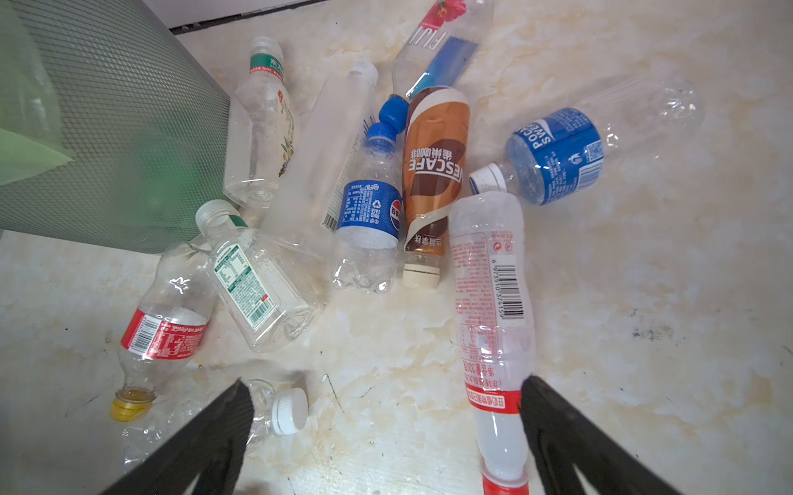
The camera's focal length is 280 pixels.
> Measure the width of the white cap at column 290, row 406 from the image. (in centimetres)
~3.0 centimetres
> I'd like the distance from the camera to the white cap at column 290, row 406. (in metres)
~0.234 metres
